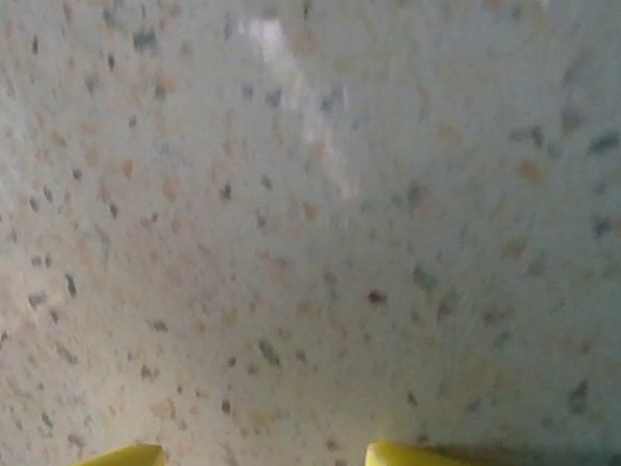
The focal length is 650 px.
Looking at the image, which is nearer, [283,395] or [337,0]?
[337,0]

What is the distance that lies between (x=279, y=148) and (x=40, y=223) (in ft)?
0.160

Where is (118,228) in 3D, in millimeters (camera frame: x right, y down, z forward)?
(-30, -1, 100)

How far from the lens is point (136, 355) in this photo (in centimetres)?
10.7

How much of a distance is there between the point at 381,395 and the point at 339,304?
0.014 m

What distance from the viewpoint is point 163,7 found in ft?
0.276

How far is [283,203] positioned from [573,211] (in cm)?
3.5

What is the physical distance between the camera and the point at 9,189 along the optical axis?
108 millimetres

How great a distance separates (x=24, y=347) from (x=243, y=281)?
5.5 cm

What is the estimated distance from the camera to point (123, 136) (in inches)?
3.68

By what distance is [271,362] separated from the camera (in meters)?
0.095

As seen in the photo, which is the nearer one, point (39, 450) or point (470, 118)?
point (470, 118)

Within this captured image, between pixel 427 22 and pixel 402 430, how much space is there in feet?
0.172

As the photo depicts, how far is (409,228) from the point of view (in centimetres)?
8.0

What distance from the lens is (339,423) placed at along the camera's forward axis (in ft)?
0.305

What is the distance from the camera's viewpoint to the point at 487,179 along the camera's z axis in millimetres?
74

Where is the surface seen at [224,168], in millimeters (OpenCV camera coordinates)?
(-12, -9, 88)

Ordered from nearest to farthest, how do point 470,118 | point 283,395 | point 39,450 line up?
point 470,118, point 283,395, point 39,450

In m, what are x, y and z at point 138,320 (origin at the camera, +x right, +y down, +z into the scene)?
(-0.028, 0.014, 0.104)

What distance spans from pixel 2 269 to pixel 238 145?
58 mm

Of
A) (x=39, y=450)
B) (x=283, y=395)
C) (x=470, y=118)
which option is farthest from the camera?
(x=39, y=450)

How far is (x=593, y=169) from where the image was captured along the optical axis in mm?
69
